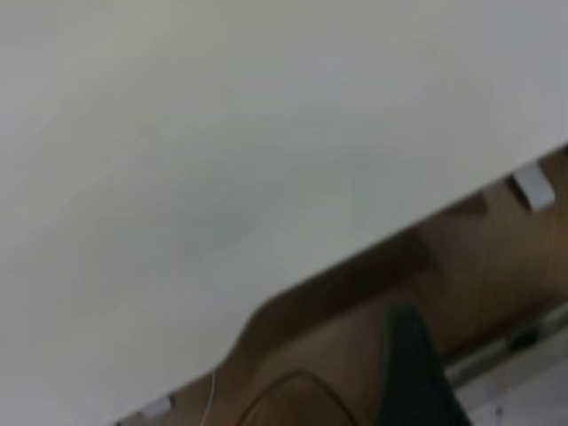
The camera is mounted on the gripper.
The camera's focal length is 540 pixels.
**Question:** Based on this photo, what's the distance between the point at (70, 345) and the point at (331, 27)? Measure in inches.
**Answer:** I'd say 10.6 in.

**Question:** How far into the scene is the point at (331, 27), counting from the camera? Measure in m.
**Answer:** Approximately 0.371 m.

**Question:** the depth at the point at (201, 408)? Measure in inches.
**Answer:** That's 18.3 in.

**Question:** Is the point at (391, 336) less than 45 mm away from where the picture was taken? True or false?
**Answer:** False

